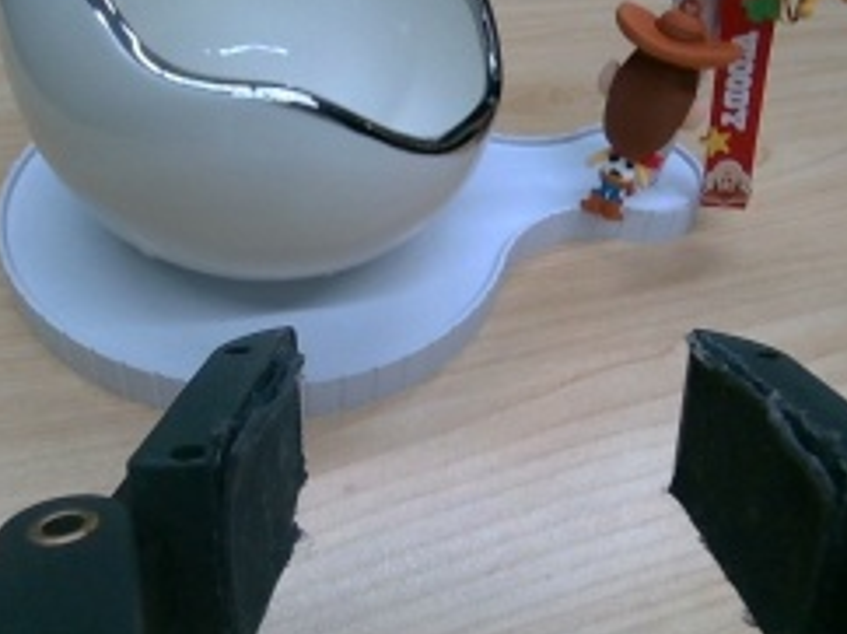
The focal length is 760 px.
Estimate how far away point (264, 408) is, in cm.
8.3
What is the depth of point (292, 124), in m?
0.167
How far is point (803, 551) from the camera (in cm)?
7.4
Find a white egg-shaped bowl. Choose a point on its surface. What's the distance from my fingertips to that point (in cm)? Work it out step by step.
Where the fingertips would meet: at (485, 394), depth ≈ 11.4 cm
White egg-shaped bowl: at (257, 19), depth ≈ 25.0 cm
Forward = object depth - fingertip depth = 25.0 - 11.4 = 13.6 cm
Right of the fingertips ≈ -6.4 cm
Down from the fingertips ≈ -11.5 cm
Distance = √(forward² + right² + down²) = √(13.6² + (-6.4)² + (-11.5)²) = 18.9 cm
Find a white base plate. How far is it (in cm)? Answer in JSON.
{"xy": [134, 317], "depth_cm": 21.8}
